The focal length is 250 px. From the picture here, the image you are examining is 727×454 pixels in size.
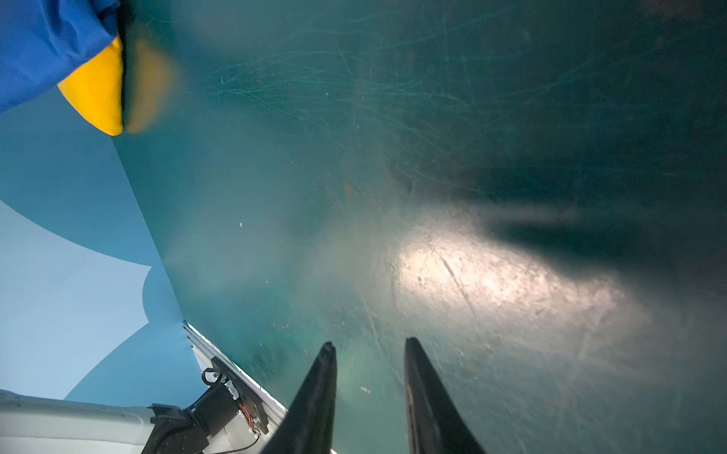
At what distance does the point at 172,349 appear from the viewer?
65.7 centimetres

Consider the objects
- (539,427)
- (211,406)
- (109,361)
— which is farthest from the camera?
(109,361)

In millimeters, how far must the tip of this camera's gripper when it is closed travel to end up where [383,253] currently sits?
65

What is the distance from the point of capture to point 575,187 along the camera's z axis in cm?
8.7

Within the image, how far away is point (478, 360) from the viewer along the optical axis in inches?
5.19

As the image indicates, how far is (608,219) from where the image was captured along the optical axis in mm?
84

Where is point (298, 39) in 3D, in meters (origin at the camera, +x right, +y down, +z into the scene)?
(-0.037, -0.093, 0.144)

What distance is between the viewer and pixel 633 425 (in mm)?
97

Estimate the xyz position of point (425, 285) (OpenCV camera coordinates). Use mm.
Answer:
(33, 36, 139)

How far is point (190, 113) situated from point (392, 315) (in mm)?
270

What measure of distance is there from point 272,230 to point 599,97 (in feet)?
0.716

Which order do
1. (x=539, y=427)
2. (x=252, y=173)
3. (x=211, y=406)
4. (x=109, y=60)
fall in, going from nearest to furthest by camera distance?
(x=539, y=427), (x=252, y=173), (x=109, y=60), (x=211, y=406)

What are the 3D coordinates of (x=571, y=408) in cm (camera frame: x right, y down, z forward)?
(8.9, 7.9, 11.0)

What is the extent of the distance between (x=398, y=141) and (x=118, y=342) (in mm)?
796

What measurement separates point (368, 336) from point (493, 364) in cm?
8.3

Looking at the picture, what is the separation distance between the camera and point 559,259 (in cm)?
9.6

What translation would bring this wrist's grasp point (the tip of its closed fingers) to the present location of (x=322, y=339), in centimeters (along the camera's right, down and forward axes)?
(-3.6, 5.3, 13.2)

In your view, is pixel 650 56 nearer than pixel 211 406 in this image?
Yes

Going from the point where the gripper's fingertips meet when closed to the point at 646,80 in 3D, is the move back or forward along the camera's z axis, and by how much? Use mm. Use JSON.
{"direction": "back", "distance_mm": 23}

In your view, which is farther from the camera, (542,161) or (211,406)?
(211,406)

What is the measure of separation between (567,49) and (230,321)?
1.495 ft

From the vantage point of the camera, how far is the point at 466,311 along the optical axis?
0.128m

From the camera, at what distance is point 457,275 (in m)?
0.125

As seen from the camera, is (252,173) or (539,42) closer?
(539,42)

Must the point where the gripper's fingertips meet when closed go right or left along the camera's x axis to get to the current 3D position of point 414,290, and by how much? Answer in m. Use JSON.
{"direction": "right", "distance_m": 0.029}

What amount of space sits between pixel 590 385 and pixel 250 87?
0.244 m

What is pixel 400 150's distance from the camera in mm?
125
